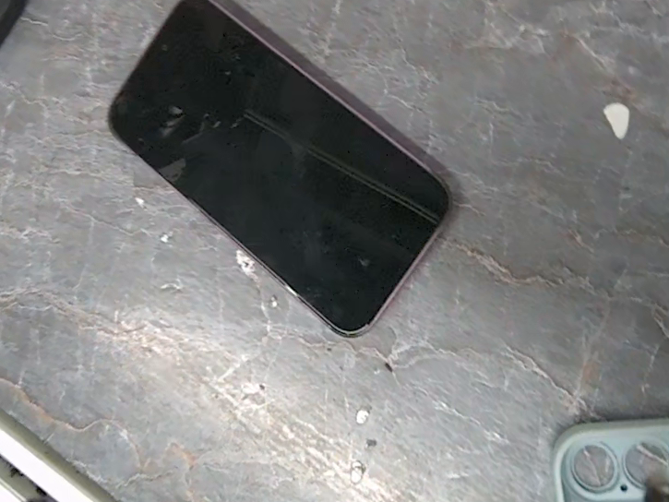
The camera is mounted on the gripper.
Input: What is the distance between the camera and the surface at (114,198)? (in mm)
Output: 285 mm.
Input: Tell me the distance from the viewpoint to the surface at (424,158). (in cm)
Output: 25.0 cm.
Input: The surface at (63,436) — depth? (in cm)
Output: 28.8 cm.
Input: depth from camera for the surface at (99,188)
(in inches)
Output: 11.3 in.
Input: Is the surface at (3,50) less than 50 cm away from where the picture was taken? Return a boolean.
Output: True
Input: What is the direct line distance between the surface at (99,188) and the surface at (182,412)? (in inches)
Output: 4.0 in.
